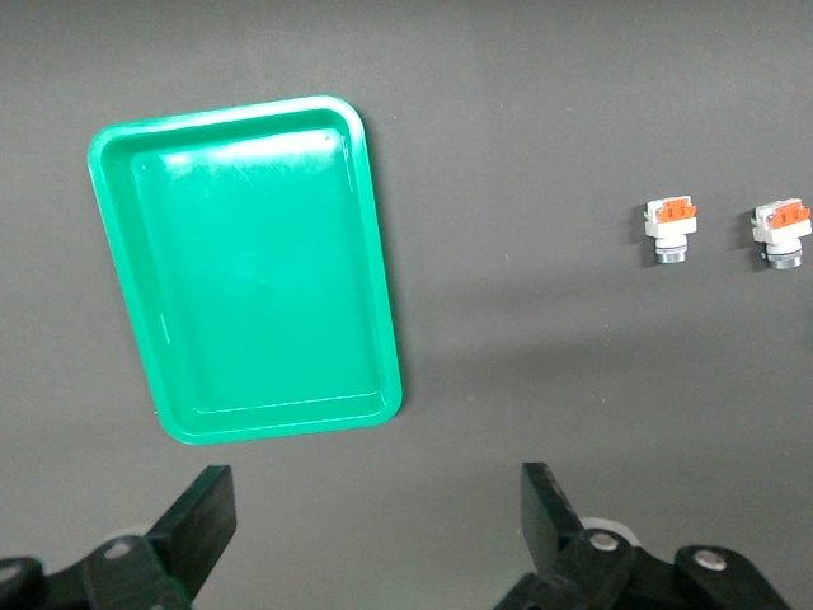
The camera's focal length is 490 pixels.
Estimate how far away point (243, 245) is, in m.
0.506
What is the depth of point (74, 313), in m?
0.528
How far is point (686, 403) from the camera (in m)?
0.546
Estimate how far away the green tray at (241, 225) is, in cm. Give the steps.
Actual size ≈ 33.2 cm
Edges: (221, 110), (268, 436)
Size in the image = √((268 − 221)² + (436 − 110)²) = 329 px
Distance = focal length × actual size / size in the image = 490 × 33.2 / 329 = 49.4 cm
